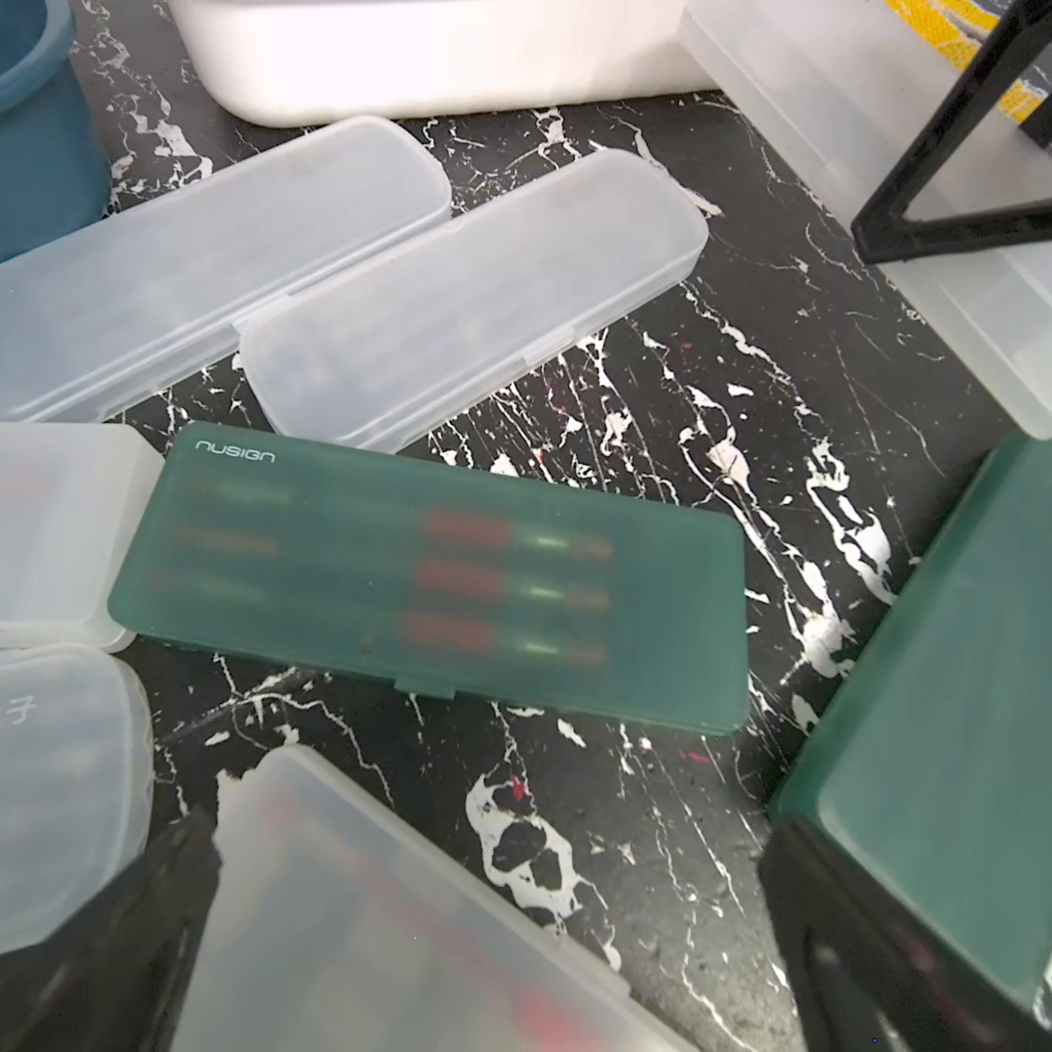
narrower than 30 mm, the dark green case at pixel (423,575)? Write 1 for yes and 0 for no.
Answer:
0
Depth to the dark green case at pixel (423,575), please.
Answer:
about 192 mm
Whats the length of the dark green case at pixel (423,575)
Answer:
about 197 mm
